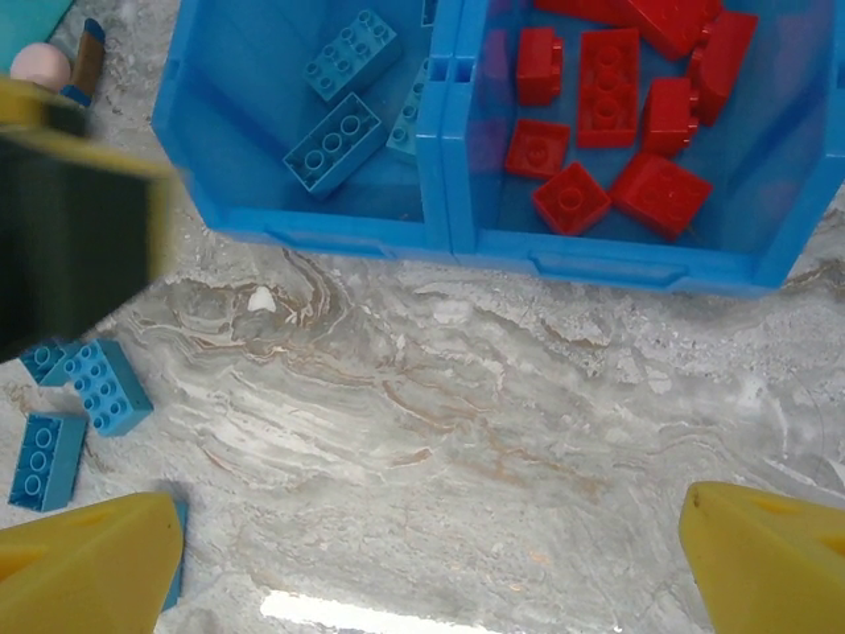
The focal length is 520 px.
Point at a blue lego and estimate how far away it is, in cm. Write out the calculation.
Pixel: (54, 436)
Endpoints: (37, 511), (58, 413)
Apparent size = √((58 − 37)² + (511 − 413)²) = 100 px
Actual size ≈ 6.8 cm
Distance = focal length × actual size ÷ apparent size = 520 × 6.8 ÷ 100 = 35.4 cm
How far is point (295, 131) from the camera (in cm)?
36.2
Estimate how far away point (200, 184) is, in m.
0.28
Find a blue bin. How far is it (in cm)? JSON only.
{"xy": [235, 105], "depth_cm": 29.7}
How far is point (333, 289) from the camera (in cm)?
34.3
